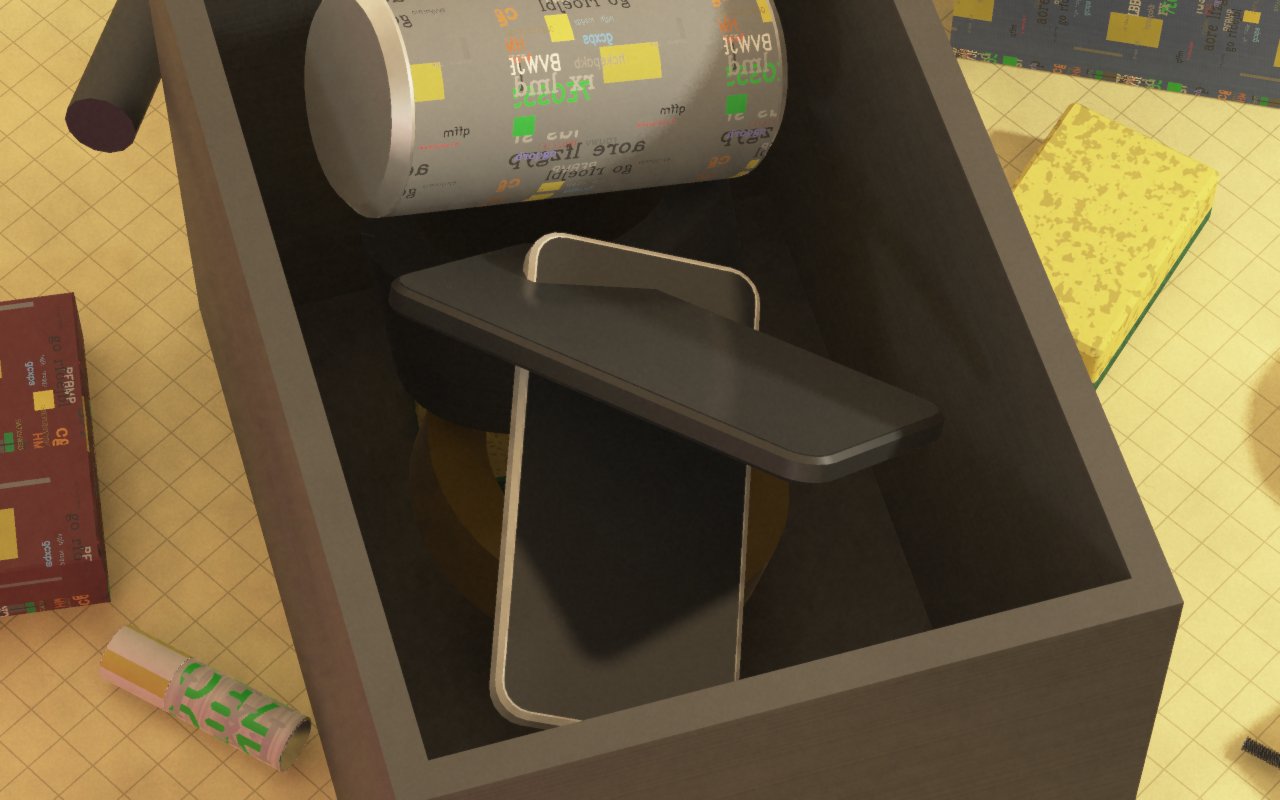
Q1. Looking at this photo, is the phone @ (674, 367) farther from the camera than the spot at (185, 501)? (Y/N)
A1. N

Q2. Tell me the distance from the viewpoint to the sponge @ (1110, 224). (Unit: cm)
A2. Roughly 127.1 cm from the viewpoint.

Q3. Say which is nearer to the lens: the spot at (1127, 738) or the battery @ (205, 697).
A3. The spot at (1127, 738) is the nearer one.

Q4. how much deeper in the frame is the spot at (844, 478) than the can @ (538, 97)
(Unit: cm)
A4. Depth difference is 17.9 cm.

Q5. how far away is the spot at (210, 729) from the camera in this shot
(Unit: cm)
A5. That's 119.0 cm.

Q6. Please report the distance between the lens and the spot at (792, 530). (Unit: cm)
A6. I'd estimate 123.6 cm.

